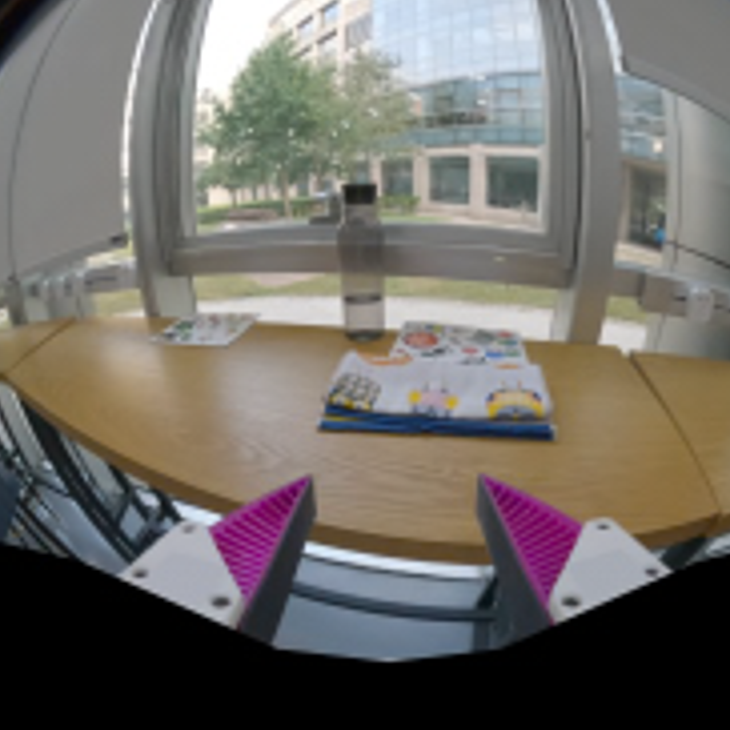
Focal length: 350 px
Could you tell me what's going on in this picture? A gripper with two magenta and dark grey fingers faces a wooden table by a window, with a clear bottle, a folded patterned cloth and some printed sheets on it, and a tree and buildings outside.
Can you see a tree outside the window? Yes, there is a green tree outside the window.
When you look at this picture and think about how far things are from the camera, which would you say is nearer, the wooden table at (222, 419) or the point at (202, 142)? wooden table at (222, 419)
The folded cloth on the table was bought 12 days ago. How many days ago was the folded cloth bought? The folded cloth was bought 12 days ago.
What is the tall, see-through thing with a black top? A clear bottle
